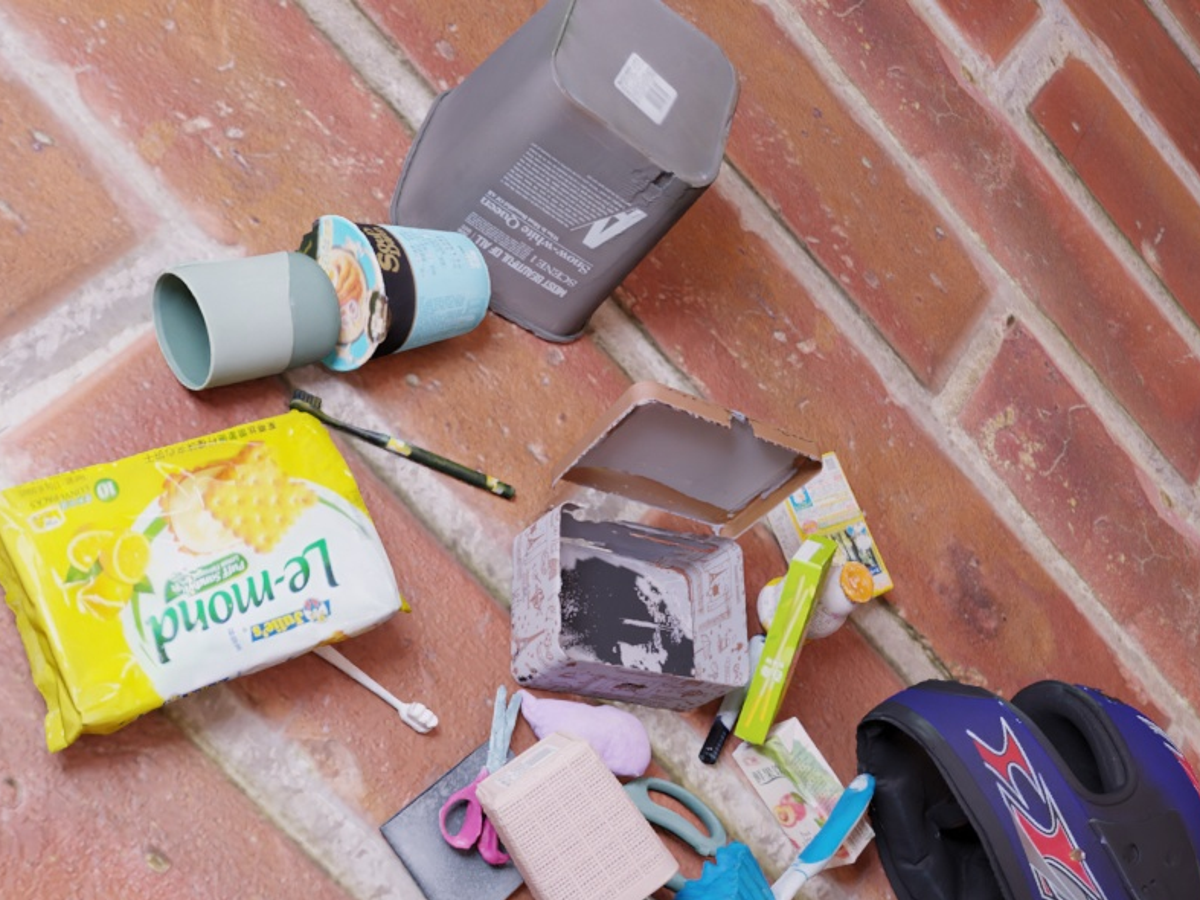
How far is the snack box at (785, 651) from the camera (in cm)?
111.5
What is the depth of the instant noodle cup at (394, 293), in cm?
104.9
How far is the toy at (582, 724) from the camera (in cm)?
104.6
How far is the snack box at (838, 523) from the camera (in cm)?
126.8
